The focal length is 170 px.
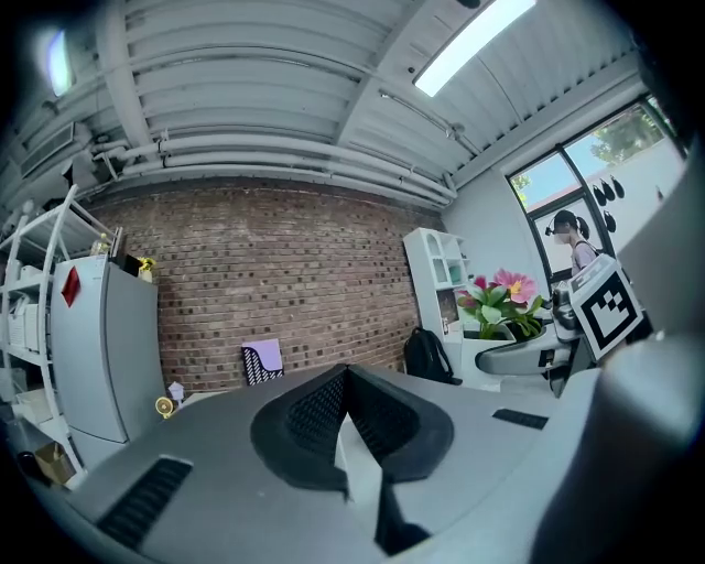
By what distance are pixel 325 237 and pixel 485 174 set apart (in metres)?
2.667

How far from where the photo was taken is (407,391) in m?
0.070

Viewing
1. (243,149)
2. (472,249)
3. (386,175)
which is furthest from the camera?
(472,249)

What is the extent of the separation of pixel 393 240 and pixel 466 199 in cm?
164.7

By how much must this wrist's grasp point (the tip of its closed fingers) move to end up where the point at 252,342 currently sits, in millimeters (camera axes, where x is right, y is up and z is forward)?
(-702, -367, 922)

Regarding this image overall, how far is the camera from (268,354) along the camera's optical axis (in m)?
0.989

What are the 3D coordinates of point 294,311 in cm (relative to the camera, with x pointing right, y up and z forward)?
(-43.5, -22.1, 122.2)

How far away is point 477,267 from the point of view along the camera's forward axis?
218.0 cm

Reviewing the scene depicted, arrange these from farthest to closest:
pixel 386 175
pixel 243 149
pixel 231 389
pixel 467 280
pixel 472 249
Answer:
1. pixel 472 249
2. pixel 467 280
3. pixel 386 175
4. pixel 243 149
5. pixel 231 389

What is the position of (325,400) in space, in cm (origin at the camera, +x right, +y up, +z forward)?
(-1.4, -6.4, 7.9)

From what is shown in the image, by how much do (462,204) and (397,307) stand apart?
2.163 m

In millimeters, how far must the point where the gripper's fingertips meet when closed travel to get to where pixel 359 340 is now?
1373

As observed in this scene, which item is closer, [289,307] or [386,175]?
[289,307]

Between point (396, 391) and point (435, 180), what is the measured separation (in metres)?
3.210

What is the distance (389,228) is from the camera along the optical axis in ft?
6.339

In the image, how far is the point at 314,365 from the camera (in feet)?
3.882

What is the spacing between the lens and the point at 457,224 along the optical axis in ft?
7.944

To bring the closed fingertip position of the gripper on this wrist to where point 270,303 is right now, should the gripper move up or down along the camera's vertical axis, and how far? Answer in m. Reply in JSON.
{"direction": "down", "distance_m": 0.103}

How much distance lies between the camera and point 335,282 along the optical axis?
56.46 inches

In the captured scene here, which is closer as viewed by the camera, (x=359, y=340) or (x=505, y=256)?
(x=359, y=340)

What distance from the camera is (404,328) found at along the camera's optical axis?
1662 millimetres

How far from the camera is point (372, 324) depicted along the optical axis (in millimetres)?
1500

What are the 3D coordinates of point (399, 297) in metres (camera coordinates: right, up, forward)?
(0.506, -0.167, 1.724)

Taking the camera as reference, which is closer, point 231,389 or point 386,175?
point 231,389

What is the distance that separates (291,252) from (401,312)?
122.5 centimetres

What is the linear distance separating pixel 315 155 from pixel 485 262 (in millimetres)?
2604

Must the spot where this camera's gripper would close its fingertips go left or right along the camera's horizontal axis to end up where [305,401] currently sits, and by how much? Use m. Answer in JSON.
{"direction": "left", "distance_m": 0.029}
